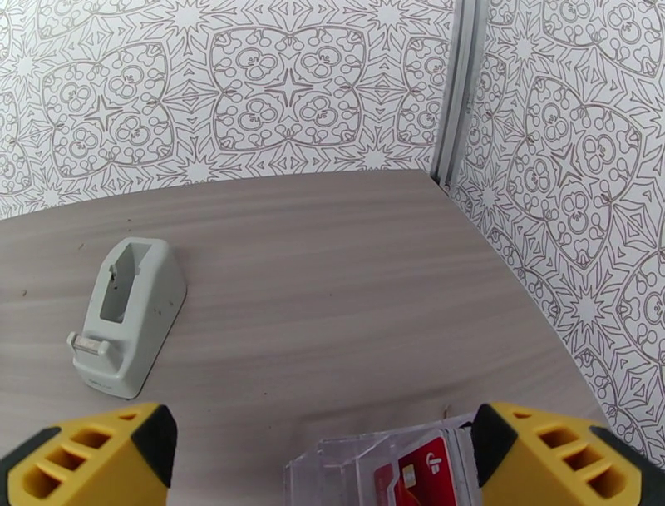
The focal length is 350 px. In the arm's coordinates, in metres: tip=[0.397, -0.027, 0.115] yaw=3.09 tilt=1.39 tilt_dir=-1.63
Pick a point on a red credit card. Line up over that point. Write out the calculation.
Red credit card: at (419, 476)
Going straight down, the gripper lands at: (332, 501)
Gap right in the picture ≈ 0.036 m
Gap up in the picture ≈ -0.001 m
Picture right, in the arm's axes = (cos(yaw), sin(yaw)) = (cos(3.09), sin(3.09)) = (-0.999, 0.052)
Picture up, in the arm's axes = (-sin(yaw), cos(yaw)) = (-0.052, -0.999)
Move = gap right * picture right + gap up * picture up = 0.036 * (-0.999, 0.052) + (-0.001) * (-0.052, -0.999) = (-0.036, 0.003) m
Goal = tip + move = (0.397, -0.027) + (-0.036, 0.003) = (0.361, -0.024) m
Distance to move = sqrt((-0.036)^2 + 0.003^2) = 0.036 m
Lined up to begin with (within 0.02 m)? 0.036 >= 0.02, so no
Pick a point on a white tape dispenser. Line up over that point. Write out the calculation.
White tape dispenser: at (124, 324)
Going straight down, the gripper lands at: (332, 501)
Gap right in the picture ≈ -0.135 m
Gap up in the picture ≈ 0.086 m
Picture right, in the arm's axes = (cos(yaw), sin(yaw)) = (cos(3.09), sin(3.09)) = (-0.999, 0.052)
Picture up, in the arm's axes = (-sin(yaw), cos(yaw)) = (-0.052, -0.999)
Move = gap right * picture right + gap up * picture up = -0.135 * (-0.999, 0.052) + 0.086 * (-0.052, -0.999) = (0.130, -0.093) m
Goal = tip + move = (0.397, -0.027) + (0.130, -0.093) = (0.527, -0.120) m
Distance to move = sqrt(0.130^2 + (-0.093)^2) = 0.160 m
Lined up to begin with (within 0.02 m)? 0.160 >= 0.02, so no
